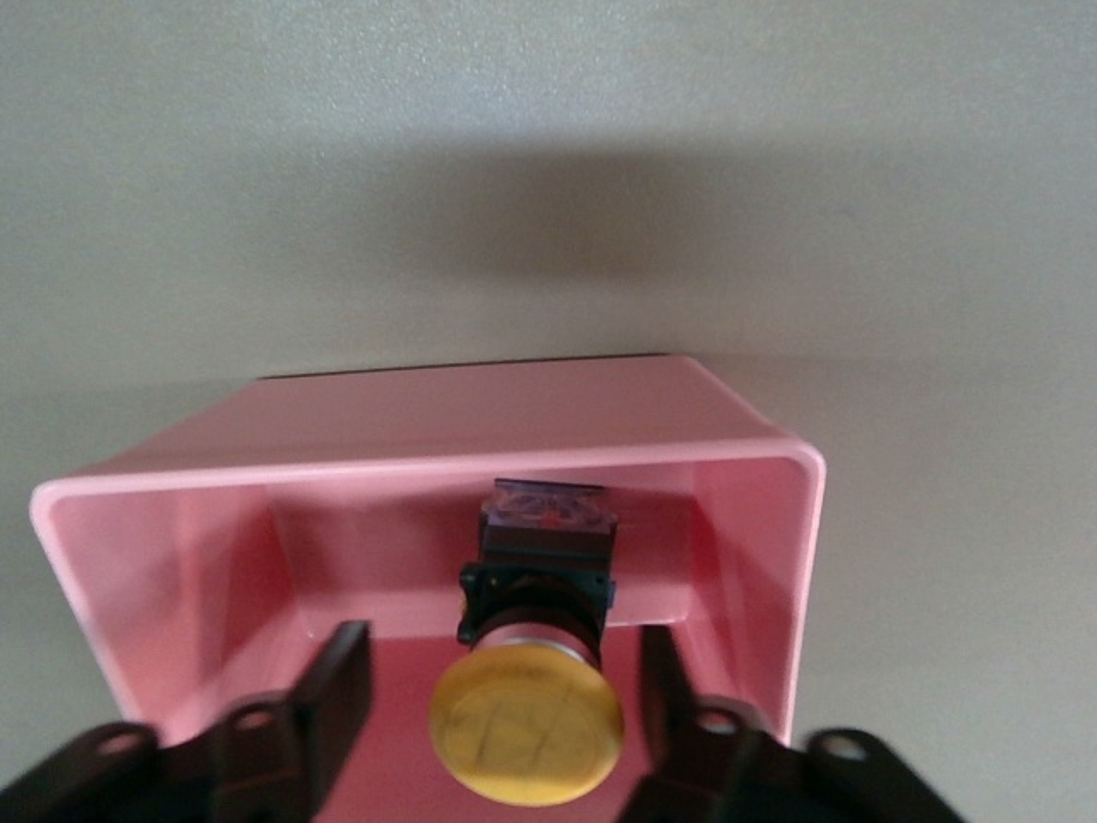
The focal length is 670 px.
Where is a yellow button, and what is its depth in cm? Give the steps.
Location: (527, 724)
Edges: (431, 724), (623, 724)
Size in pixels = 623 - 431 = 192 px
Actual size: about 3.7 cm
Depth = focal length * actual size / size in pixels = 670 * 3.7 / 192 = 12.9 cm
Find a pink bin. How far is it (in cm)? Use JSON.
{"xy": [311, 504], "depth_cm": 19.7}
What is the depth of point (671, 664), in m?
0.133
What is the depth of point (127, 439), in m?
0.189
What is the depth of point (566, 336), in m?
0.180
